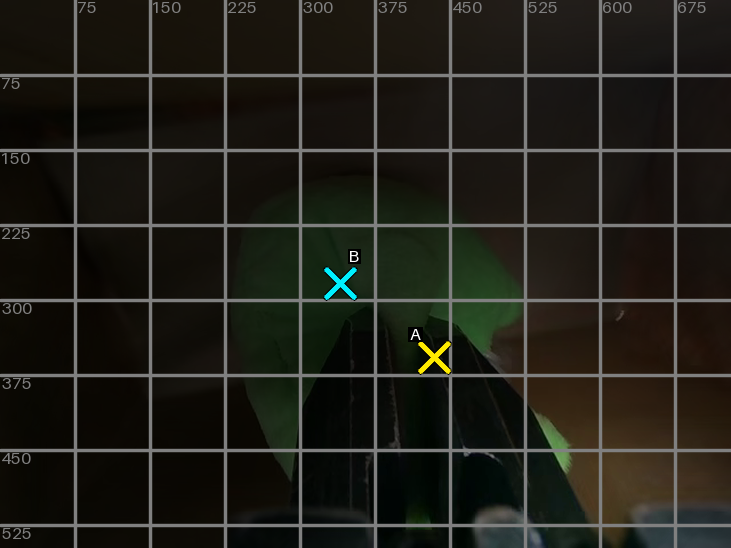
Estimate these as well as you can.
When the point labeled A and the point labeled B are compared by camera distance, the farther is the point labeled B.
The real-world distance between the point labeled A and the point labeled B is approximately 1.2 in.
